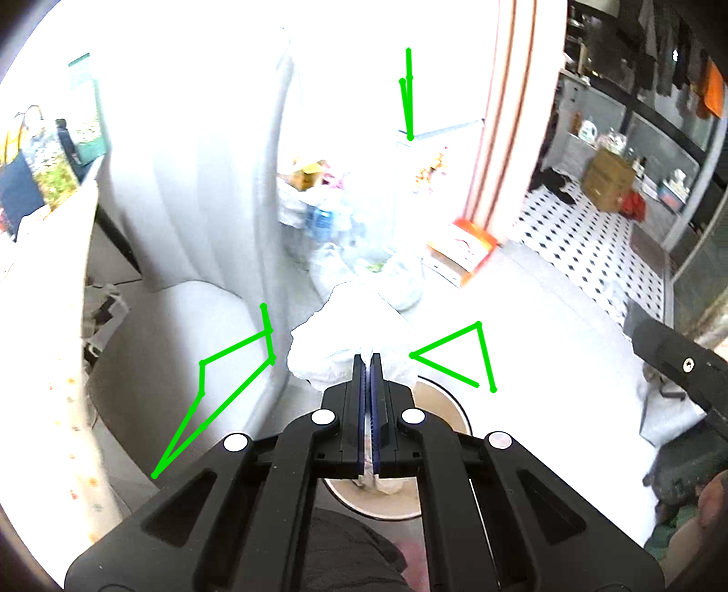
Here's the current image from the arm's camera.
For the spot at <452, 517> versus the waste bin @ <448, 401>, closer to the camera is the spot at <452, 517>.
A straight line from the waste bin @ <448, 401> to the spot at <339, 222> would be 71 centimetres long.
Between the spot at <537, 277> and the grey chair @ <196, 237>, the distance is 129 centimetres.
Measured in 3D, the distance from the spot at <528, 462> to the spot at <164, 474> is 51 centimetres.
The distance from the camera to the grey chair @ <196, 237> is 46 centimetres.
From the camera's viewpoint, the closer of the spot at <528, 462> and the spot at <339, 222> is the spot at <528, 462>.
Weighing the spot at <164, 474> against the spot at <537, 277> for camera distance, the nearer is the spot at <164, 474>.
